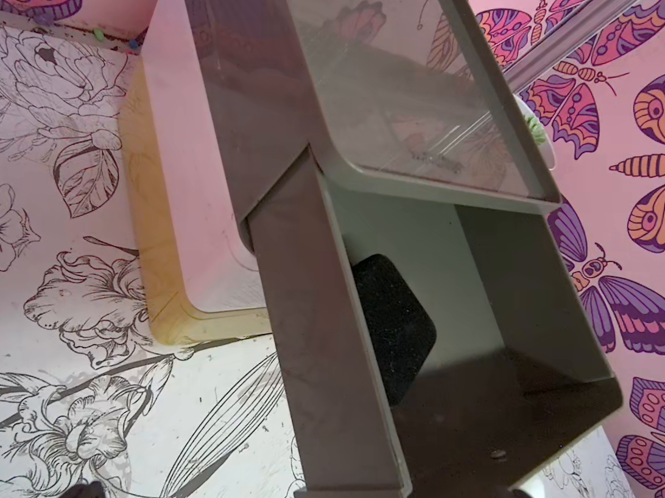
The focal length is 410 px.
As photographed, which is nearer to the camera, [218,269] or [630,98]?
[218,269]

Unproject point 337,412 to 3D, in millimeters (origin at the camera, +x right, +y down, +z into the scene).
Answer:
(1, 55, 142)

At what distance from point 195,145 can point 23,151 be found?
158 mm

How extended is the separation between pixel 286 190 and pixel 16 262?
0.208 metres

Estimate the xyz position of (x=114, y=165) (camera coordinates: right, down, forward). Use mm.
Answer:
(-177, -63, 324)

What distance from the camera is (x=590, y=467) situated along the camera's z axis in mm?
582

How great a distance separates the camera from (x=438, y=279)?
26.7 cm

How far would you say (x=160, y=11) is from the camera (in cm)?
26.1

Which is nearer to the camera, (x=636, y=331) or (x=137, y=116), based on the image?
(x=137, y=116)

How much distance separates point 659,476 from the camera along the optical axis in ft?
2.132

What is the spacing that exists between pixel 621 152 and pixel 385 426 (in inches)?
28.13

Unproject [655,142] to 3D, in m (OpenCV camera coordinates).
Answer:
(0.463, -0.141, 0.644)

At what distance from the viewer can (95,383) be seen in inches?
9.87

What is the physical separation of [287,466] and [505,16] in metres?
0.636

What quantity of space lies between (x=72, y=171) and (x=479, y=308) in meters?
0.310

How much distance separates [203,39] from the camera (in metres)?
0.216

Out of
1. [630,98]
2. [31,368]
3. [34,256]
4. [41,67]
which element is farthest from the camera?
[630,98]

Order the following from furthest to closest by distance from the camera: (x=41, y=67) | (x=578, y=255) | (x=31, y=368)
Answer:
(x=578, y=255) > (x=41, y=67) > (x=31, y=368)

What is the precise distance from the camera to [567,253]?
2.387ft

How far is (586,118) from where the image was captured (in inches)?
27.67

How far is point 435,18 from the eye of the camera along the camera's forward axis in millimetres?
300

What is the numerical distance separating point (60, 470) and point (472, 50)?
0.372 metres
